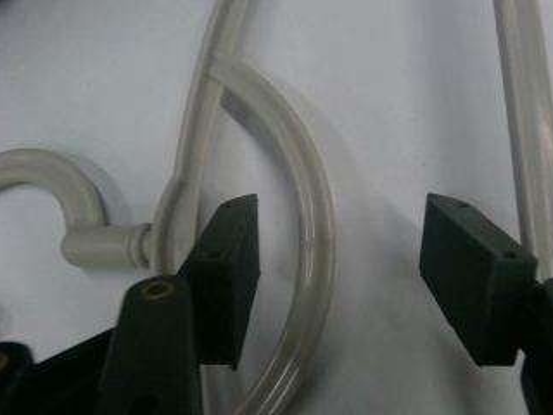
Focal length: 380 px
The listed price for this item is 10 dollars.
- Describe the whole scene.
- Grey plastic pieces, some straight and some curved, lie on a plain white surface and look like parts of a hanger. Two dark gripper fingers reach in from the bottom left and the right, with a gap between them. The picture is slightly blurry and has soft shadows.
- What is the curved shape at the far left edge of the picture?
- A grey plastic hook
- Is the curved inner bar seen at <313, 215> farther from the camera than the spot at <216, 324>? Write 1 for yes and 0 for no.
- 1
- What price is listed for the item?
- The listed price is 10 dollars.
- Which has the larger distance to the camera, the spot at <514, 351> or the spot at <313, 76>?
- the spot at <313, 76>
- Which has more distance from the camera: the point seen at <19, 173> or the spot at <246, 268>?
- Farther: the point seen at <19, 173>
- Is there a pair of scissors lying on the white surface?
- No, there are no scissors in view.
